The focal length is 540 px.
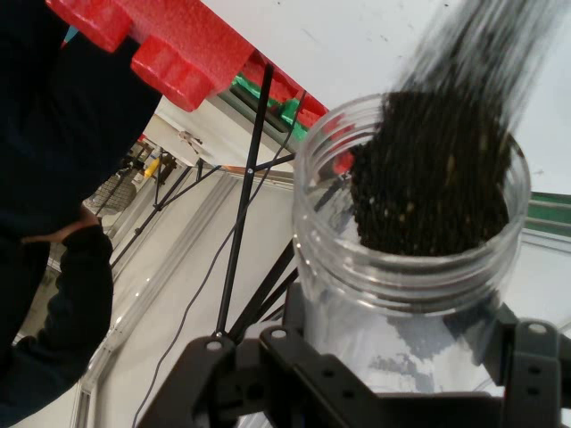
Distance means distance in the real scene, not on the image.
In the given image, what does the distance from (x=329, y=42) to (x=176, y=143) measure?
1714mm

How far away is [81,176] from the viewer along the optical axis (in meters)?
0.95

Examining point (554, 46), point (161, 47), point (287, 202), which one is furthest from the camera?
point (287, 202)

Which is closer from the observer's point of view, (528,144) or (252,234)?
(528,144)

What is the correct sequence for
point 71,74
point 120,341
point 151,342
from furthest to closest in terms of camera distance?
point 120,341
point 151,342
point 71,74

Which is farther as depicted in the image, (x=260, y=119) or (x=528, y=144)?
(x=260, y=119)

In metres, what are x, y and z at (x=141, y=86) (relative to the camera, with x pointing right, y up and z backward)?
(-0.256, 0.229, -0.965)

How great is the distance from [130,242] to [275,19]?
310.4cm

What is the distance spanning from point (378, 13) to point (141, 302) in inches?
104.33

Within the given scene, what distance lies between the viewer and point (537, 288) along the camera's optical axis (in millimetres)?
802

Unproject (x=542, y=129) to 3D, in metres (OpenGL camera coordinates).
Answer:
(0.229, 0.076, -0.484)

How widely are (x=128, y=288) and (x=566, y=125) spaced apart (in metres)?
2.98

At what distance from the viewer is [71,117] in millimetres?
917

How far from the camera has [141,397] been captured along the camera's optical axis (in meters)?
2.17

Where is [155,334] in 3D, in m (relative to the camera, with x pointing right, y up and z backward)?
(-0.590, -0.545, -2.467)

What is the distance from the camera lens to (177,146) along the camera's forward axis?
2.24m

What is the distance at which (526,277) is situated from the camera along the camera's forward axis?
83.1 centimetres

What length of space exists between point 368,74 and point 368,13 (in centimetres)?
11.9

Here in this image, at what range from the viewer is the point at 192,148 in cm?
218.8

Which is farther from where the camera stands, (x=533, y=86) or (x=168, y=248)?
(x=168, y=248)

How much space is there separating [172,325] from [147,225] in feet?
4.33

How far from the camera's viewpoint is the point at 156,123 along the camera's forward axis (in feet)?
7.26

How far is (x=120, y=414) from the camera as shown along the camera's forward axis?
2239 millimetres
